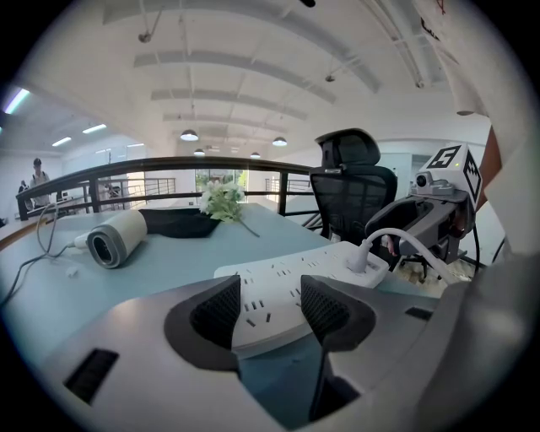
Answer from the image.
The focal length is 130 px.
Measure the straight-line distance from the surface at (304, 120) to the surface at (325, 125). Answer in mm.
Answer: 1027 millimetres.
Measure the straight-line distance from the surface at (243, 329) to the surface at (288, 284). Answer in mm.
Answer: 54 millimetres.
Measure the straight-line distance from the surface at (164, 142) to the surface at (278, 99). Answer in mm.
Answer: 4509 millimetres.
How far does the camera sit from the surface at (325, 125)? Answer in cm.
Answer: 368.4 centimetres.
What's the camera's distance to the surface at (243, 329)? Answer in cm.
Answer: 6.9 centimetres.
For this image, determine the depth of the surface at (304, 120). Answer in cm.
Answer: 427.1 centimetres.
